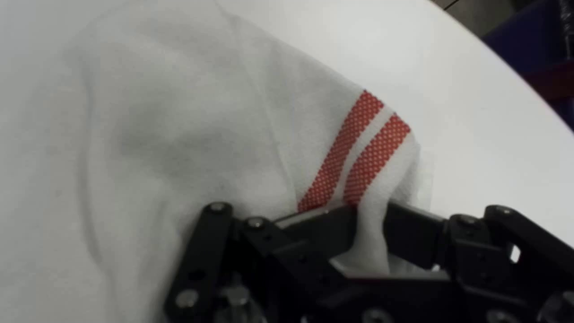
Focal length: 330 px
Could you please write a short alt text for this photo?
A black robotic gripper at a white cloth with two red stripes, on a white surface.

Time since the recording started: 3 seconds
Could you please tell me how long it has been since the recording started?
It has been 3 seconds since the recording started.

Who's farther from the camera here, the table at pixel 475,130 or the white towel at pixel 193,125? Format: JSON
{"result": "table"}

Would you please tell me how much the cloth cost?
Sorry, the photo can't show its price.

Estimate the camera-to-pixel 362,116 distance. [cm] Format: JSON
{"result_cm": 14.0}

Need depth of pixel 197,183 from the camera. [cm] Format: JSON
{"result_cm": 13.4}

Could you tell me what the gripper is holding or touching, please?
The gripper appears to be pinching a piece of fabric between its fingers.

